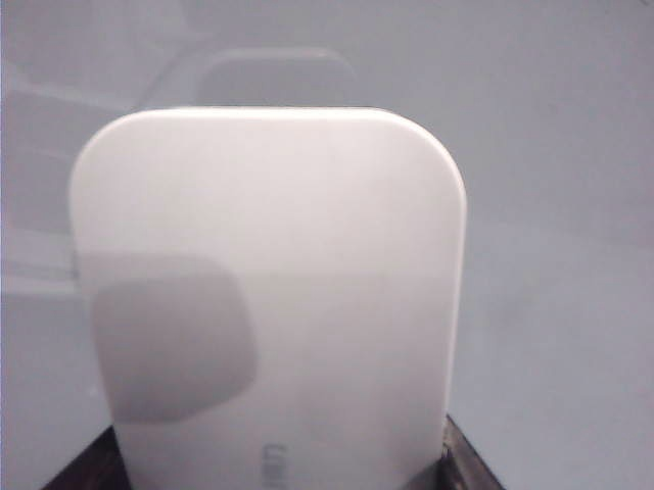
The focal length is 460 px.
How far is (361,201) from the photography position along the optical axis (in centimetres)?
7.3

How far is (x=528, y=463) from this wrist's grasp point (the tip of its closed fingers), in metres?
0.143

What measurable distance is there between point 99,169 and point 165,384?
3.8cm

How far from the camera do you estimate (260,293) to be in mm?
77

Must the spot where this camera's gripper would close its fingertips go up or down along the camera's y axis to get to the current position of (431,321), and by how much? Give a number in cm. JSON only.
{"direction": "up", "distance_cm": 2.4}

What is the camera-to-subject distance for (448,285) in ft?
0.254

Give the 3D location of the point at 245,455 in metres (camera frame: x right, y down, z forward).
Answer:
(-0.016, 0.039, 0.086)

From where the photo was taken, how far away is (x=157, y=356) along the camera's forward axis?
0.080m

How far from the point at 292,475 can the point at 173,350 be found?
1.28 inches

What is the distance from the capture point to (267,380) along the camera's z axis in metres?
0.082

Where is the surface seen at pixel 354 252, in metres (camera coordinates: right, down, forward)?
(0.003, 0.001, 0.075)

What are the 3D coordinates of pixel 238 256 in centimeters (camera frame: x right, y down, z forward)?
(-1.5, 0.2, 7.5)

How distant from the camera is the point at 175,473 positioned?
86mm

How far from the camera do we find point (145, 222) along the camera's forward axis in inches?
2.89

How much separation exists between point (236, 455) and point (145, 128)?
0.195 ft

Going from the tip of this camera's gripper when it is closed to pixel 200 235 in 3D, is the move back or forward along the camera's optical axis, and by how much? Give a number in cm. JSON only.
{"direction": "back", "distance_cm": 2.2}

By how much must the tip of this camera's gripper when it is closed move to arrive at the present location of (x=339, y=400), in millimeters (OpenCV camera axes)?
(10, -9, -13)

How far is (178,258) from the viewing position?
7.5 cm

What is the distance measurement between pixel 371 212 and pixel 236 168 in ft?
0.072

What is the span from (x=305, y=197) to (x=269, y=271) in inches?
0.53

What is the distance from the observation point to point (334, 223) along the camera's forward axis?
2.91 inches

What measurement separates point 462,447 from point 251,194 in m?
0.060
